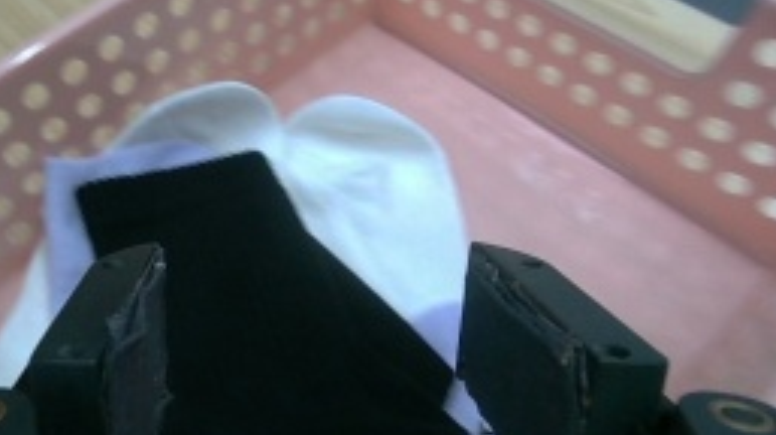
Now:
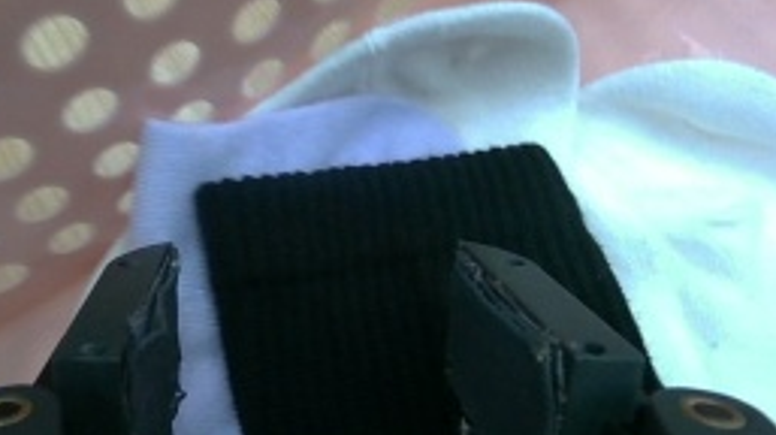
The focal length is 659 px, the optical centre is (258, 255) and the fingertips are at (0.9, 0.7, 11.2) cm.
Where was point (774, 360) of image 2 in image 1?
[400, 237]
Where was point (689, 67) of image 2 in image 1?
[330, 102]
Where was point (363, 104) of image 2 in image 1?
[164, 145]
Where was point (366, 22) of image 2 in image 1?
[149, 102]
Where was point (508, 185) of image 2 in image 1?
[250, 174]
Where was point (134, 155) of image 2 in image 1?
[43, 181]
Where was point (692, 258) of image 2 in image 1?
[352, 195]
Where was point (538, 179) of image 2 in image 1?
[265, 169]
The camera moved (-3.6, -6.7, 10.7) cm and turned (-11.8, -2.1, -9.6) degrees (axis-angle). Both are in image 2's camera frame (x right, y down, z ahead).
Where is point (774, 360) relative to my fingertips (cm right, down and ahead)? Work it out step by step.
Same point in image 1: (400, 237)
Lens distortion: small
Corrected for the turn = (400, 237) rotated by (11.8, 2.1, 9.6) degrees = (442, 126)
Shift in x = 442 - 774 = -332 px
Pixels from centre = 442 - 258 = 184 px
Depth = (focal length * move right - pixels from centre * move ahead) / shift = (659 * (-3.6) - 184 * 10.7) / (-332) = (-2372.4 - 1968.8) / (-332) = -4341.2 / (-332) = 13.1 cm
Right of the camera = (x - centre x) * depth / focal length = (774 - 258) * 13.1 / 659 = 10.3 cm
Down from the camera = (y - centre y) * depth / focal length = (360 - 255) * 13.1 / 659 = 2.1 cm
Offset = (right, down, depth) - fingertips = (10.3, 2.1, 13.1) - (0.9, 0.7, 11.2) = (9.4, 1.4, 1.9) cm
Is that point where the fingertips would close? no
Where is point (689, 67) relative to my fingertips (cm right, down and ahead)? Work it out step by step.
Same point in image 1: (330, 102)
Lens distortion: small
Corrected for the turn = (330, 102) rotated by (11.8, 2.1, 9.6) degrees = (399, -33)
Shift in x = 399 - 689 = -290 px
Pixels from centre = 399 - 258 = 141 px
Depth = (focal length * move right - pixels from centre * move ahead) / shift = (659 * (-3.6) - 141 * 10.7) / (-290) = (-2372.4 - 1508.7) / (-290) = -3881.1 / (-290) = 13.4 cm
Right of the camera ~ 8.9 cm
Down from the camera ~ -3.9 cm
Offset = (right, down, depth) - fingertips = (8.9, -3.9, 13.4) - (0.9, 0.7, 11.2) = (8.0, -4.6, 2.2) cm
Is that point where the fingertips would close? no
